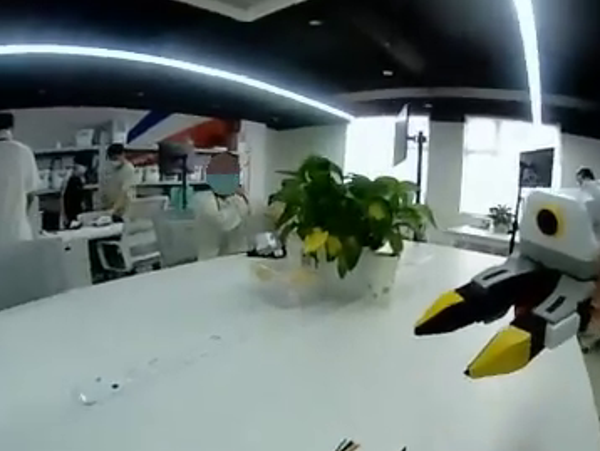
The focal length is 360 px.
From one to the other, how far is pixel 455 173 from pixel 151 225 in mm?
4413

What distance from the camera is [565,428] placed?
0.286 meters

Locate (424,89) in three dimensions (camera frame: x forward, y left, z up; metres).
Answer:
(5.069, -1.853, 2.231)

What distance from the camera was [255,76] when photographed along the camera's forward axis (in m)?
5.001

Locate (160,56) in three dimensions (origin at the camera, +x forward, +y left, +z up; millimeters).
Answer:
(3831, 1758, 2191)

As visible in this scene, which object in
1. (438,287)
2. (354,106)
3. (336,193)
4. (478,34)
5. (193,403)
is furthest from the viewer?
(354,106)

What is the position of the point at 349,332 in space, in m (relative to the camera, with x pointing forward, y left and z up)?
(0.609, -0.088, -0.192)

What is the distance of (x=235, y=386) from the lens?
421mm

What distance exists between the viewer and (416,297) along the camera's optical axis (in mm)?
849

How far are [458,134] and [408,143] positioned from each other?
11.886 ft

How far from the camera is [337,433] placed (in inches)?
12.77

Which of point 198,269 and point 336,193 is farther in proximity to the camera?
point 198,269

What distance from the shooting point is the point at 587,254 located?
20.2cm

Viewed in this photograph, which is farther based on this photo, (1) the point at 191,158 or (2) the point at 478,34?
(1) the point at 191,158

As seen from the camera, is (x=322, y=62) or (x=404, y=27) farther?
(x=322, y=62)

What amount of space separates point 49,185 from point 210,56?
2.937m

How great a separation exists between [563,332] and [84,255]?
306.4 centimetres

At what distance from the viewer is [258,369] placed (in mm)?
471

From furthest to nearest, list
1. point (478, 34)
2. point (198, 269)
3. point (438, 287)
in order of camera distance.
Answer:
point (478, 34) > point (198, 269) > point (438, 287)

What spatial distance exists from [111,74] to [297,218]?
5.055 m

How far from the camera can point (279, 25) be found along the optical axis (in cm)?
351.5

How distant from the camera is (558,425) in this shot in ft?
0.969

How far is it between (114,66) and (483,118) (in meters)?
5.514
